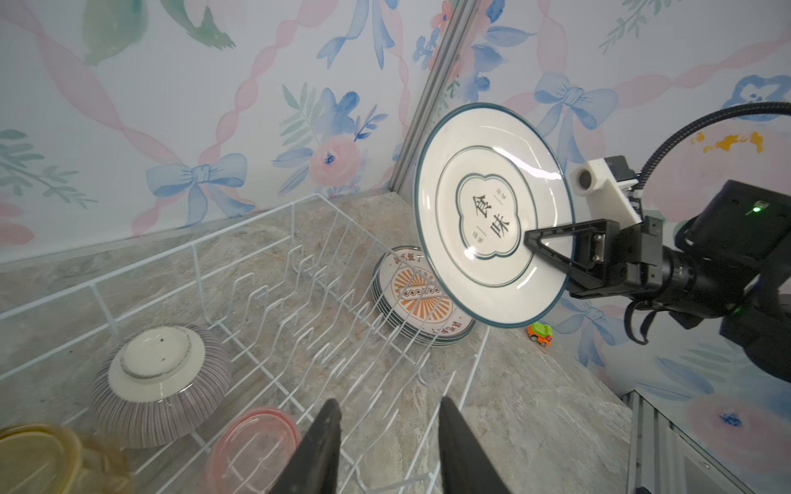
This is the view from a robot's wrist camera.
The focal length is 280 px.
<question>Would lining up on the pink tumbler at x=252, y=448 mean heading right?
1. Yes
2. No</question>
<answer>2</answer>
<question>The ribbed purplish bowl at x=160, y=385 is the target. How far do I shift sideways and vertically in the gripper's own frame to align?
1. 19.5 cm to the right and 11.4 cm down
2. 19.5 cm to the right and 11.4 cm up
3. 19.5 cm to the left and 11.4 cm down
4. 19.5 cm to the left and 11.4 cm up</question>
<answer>3</answer>
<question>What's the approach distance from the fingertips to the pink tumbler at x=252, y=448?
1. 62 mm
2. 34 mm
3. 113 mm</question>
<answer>1</answer>
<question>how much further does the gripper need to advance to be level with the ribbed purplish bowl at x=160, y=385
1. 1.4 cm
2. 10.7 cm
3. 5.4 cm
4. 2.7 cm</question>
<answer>2</answer>
